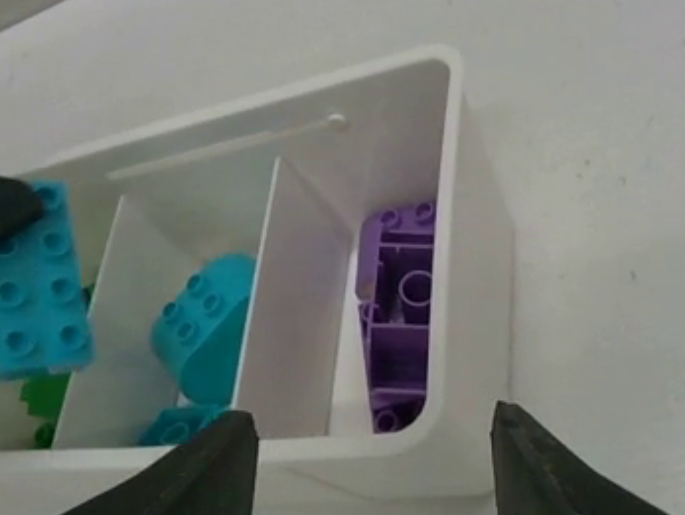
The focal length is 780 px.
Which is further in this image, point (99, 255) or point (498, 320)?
point (99, 255)

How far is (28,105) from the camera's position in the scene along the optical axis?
1.939 ft

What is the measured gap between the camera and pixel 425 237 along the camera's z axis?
275 millimetres

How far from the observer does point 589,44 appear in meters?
0.36

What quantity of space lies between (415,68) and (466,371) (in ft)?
0.35

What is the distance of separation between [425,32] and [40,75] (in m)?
0.33

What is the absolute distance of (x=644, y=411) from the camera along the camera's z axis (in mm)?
266

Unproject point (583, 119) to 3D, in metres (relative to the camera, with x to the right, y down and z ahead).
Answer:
(0.105, -0.060, 0.340)

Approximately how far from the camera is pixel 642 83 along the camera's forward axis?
333 millimetres

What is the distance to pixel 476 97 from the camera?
0.38m

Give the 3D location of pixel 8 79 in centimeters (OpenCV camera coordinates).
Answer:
(-25.4, -13.5, 62.7)

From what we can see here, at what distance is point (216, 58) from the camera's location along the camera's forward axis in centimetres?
50.0

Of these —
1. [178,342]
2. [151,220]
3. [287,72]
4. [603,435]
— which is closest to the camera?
[603,435]

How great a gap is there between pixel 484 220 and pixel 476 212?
11 mm

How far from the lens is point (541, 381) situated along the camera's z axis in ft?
0.95

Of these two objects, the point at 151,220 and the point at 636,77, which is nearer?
the point at 636,77

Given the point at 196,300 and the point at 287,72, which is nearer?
the point at 196,300

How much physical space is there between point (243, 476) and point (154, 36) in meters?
0.46

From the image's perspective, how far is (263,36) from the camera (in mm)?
486

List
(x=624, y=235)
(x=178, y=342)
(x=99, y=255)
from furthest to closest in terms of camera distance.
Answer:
1. (x=99, y=255)
2. (x=178, y=342)
3. (x=624, y=235)

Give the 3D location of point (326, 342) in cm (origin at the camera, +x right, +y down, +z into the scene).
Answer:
(-0.6, 3.6, 33.0)

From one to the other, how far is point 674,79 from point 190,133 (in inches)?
7.94
